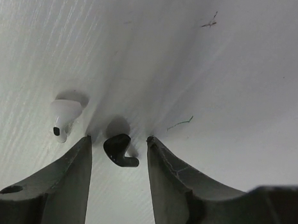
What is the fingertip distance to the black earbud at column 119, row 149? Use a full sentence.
The gap between the jaw tips and the black earbud at column 119, row 149 is about 0.2 in.
